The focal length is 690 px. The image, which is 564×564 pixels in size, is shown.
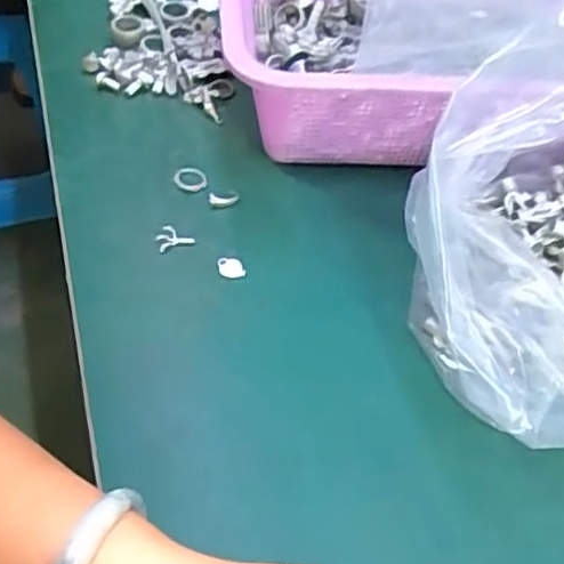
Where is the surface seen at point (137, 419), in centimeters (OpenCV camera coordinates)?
(-7.5, 7.2, 34.5)

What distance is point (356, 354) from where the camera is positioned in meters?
0.384

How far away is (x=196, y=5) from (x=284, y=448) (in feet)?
1.321

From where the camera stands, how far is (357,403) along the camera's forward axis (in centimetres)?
36.6

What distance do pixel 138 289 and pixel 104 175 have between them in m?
0.099

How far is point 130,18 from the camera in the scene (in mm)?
562

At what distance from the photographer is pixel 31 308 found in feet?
4.294

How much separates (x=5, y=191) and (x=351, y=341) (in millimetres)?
988

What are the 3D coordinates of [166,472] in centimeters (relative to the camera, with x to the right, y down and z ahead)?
(-5.8, 9.6, 33.0)

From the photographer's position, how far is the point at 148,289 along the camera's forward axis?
1.319 ft

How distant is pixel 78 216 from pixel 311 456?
204mm

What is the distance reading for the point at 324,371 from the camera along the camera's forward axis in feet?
1.233

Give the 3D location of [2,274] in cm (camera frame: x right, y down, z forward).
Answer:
(-53.0, -0.7, 129.1)

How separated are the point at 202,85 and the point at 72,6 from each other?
5.95 inches

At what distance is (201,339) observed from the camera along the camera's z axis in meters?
0.384

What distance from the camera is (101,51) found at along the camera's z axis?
530mm

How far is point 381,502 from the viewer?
1.084 ft

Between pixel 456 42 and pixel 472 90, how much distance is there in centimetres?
10.4
